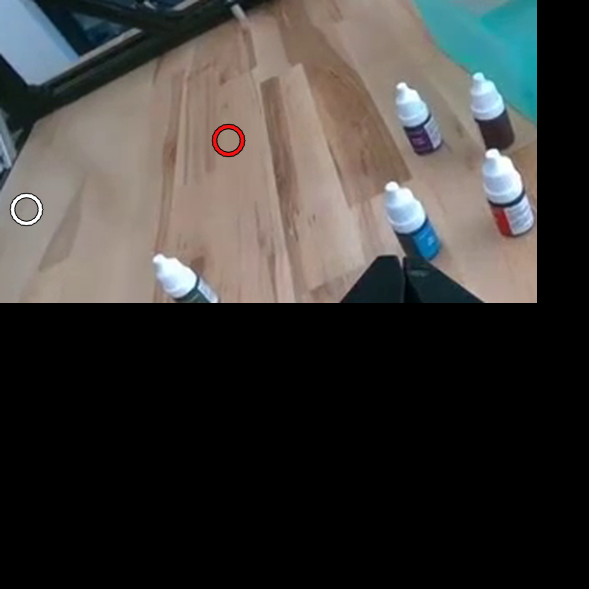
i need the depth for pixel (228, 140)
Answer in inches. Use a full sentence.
In this image, the depth of pixel (228, 140) is roughly 19.4 inches.
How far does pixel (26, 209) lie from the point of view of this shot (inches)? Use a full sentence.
The distance from the camera to pixel (26, 209) is 23.1 inches.
